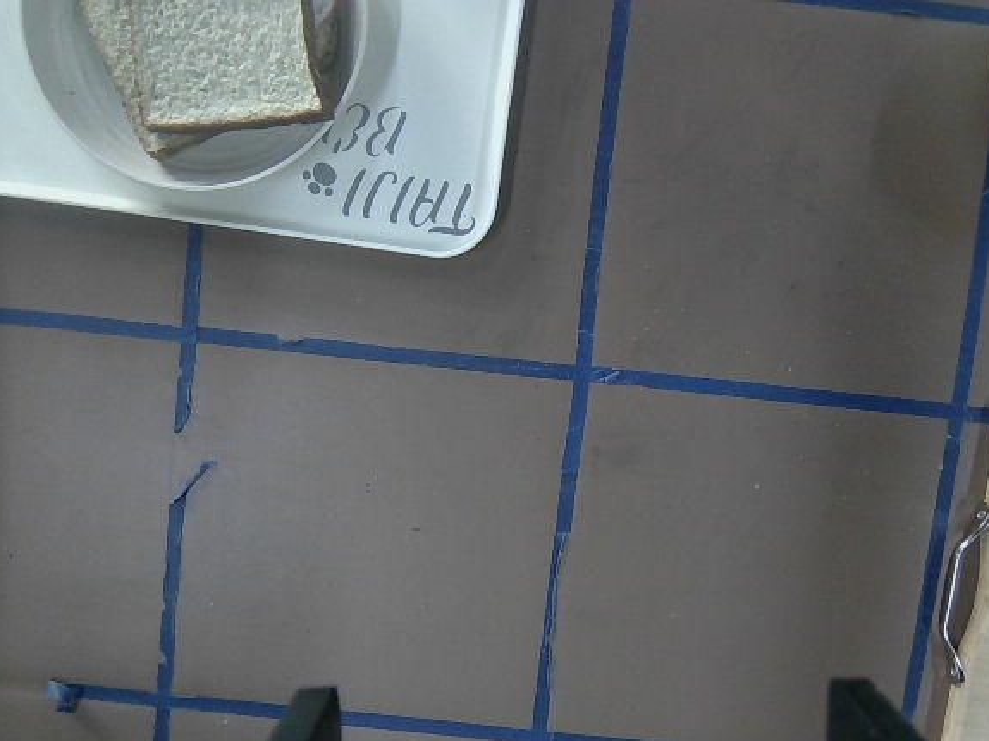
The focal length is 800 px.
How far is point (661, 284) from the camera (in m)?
0.484
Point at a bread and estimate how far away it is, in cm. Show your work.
Location: (224, 64)
Endpoints: (136, 66), (317, 66)
Apparent span = 317 - 136 = 181 px
Real span ~ 9.5 cm
Distance = focal length * real span / apparent span = 800 * 9.5 / 181 = 42.0 cm
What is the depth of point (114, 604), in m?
0.497
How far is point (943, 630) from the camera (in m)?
0.502
